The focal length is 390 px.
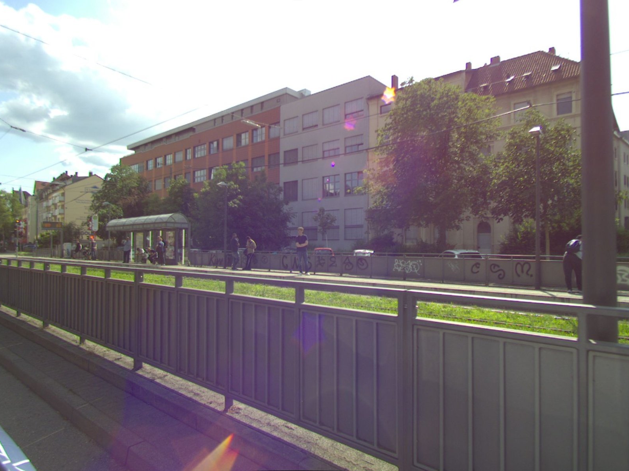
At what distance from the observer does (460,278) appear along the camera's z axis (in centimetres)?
1318

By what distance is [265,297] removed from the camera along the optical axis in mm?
11192

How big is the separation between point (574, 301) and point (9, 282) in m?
11.6

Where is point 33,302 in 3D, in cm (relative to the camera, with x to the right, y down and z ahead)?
(-425, 98, 578)

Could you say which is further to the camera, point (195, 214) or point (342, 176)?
point (342, 176)

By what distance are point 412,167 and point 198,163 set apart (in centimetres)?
4997

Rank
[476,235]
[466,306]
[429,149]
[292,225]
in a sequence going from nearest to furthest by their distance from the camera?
[466,306] < [429,149] < [476,235] < [292,225]

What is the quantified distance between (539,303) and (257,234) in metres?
30.7

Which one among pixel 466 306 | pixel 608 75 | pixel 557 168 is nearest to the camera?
pixel 608 75

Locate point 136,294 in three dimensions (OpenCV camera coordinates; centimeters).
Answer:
(-566, 181, 1222)

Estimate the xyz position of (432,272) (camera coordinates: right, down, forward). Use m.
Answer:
(4.08, 1.25, 13.82)

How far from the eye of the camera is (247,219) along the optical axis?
37270mm

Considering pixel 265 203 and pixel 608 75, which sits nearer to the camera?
pixel 608 75

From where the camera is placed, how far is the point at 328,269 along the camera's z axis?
16679 mm

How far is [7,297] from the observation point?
22.3 feet

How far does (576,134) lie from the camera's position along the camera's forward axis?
60.0ft

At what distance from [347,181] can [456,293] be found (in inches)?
1506

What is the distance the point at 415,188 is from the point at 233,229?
1983cm

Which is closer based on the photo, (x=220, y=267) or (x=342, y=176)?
(x=220, y=267)

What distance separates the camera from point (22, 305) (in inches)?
247

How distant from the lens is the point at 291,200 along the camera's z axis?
52.9 metres

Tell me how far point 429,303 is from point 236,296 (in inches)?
221

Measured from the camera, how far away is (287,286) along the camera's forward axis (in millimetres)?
14787
